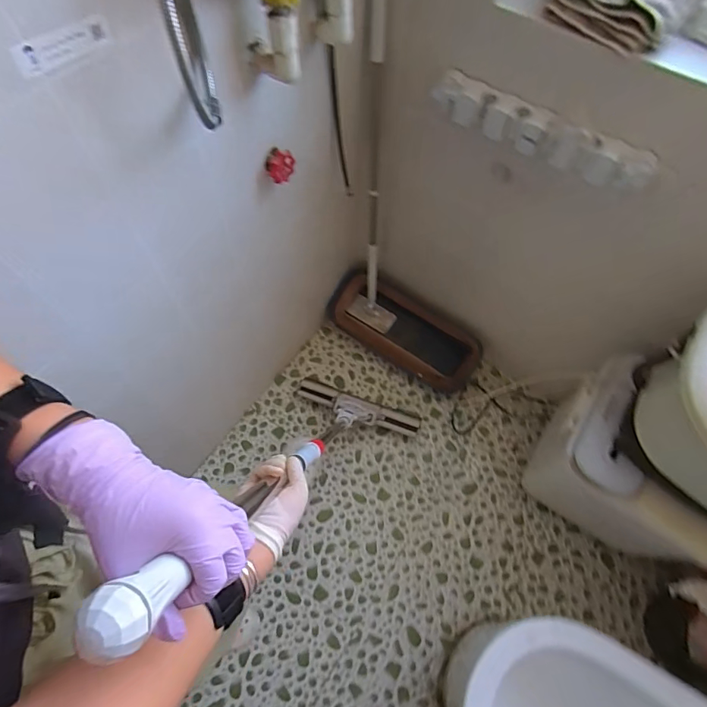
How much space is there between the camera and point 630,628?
1099 mm

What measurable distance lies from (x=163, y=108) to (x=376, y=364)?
980 mm

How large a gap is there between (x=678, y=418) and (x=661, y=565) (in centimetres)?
60.3

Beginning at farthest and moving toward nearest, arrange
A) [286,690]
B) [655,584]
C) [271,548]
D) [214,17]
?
[655,584]
[286,690]
[214,17]
[271,548]

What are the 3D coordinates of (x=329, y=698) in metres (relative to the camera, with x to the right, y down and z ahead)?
(-0.057, 0.816, 1.021)

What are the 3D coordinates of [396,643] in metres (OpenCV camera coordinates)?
(0.107, 0.721, 1.072)

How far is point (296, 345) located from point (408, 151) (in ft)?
2.226

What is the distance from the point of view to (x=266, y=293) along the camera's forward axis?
1.043 meters

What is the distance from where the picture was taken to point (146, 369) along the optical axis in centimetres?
84.2

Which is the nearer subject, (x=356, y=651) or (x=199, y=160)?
(x=199, y=160)

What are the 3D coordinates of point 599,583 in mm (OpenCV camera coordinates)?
(653, 611, 1144)

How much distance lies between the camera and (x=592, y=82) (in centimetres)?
68.3

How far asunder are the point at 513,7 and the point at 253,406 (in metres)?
1.116

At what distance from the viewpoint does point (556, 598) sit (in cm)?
112.1

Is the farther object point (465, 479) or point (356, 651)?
point (465, 479)

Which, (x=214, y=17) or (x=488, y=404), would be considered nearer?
(x=214, y=17)

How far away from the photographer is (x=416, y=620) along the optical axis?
3.584 ft

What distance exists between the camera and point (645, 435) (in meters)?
0.840

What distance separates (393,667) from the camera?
1.055 m

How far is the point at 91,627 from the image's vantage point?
209mm

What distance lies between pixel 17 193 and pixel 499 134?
731mm

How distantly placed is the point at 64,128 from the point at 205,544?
47.1cm

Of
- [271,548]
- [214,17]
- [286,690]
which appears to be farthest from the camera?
[286,690]
